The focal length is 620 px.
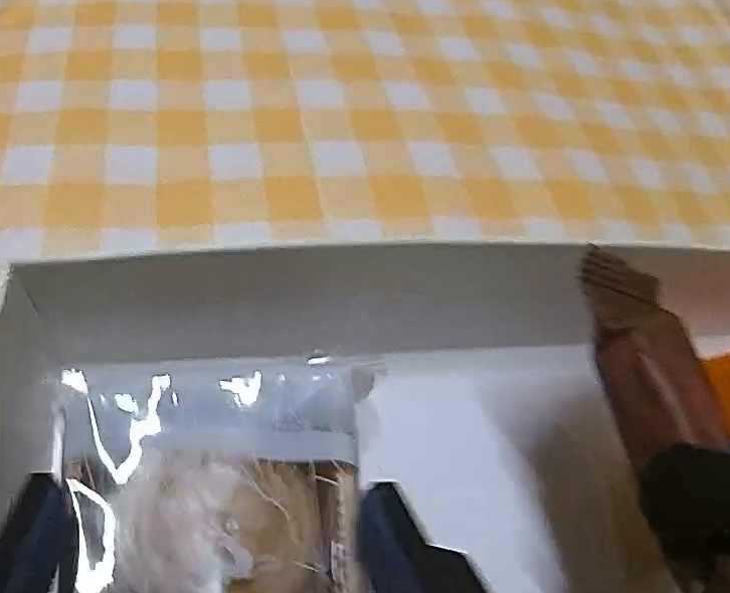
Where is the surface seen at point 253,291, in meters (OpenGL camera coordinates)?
(-0.027, 0.001, -0.150)

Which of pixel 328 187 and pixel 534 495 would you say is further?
pixel 328 187

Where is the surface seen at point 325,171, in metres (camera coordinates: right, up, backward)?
(-0.012, 0.039, -0.195)

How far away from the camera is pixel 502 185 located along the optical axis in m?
0.200

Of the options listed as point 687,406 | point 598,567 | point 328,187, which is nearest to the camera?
point 687,406

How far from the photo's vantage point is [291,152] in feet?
0.648

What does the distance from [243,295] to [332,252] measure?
0.024m

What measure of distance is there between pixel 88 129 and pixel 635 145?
0.197 meters

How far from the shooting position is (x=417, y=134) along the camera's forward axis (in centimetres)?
20.7

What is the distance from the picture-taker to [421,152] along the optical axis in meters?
0.203

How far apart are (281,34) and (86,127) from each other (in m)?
0.084

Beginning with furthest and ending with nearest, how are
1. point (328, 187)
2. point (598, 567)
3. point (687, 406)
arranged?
point (328, 187) → point (598, 567) → point (687, 406)

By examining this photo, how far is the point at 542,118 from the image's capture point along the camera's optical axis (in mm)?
218

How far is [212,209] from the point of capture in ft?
0.597

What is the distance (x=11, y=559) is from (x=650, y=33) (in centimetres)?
30.7

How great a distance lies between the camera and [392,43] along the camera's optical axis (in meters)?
0.232

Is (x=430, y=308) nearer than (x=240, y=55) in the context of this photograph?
Yes

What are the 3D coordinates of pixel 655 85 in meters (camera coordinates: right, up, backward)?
(0.127, 0.087, -0.235)

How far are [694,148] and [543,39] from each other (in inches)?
2.99

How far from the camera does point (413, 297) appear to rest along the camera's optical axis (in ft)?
0.528

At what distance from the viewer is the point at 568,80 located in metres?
0.231

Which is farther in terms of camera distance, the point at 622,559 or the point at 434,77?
the point at 434,77

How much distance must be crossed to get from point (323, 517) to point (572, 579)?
0.083 metres
